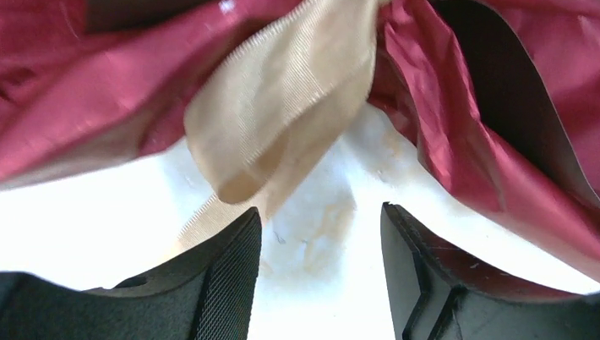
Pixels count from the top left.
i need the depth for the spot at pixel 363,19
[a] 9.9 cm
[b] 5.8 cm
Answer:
[a] 9.9 cm
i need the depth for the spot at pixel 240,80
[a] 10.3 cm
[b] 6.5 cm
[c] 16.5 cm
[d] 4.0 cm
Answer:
[a] 10.3 cm
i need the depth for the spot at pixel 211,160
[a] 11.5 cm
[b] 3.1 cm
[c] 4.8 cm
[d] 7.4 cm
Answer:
[a] 11.5 cm
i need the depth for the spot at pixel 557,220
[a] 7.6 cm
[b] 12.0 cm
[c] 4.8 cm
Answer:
[b] 12.0 cm
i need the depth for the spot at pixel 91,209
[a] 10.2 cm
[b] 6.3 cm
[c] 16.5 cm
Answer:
[c] 16.5 cm
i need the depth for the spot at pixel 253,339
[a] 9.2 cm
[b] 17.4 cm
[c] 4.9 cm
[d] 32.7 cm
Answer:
[b] 17.4 cm
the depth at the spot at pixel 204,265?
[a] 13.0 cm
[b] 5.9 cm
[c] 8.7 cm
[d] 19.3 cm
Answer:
[c] 8.7 cm
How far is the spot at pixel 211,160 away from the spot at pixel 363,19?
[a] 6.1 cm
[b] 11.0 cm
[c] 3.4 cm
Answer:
[a] 6.1 cm
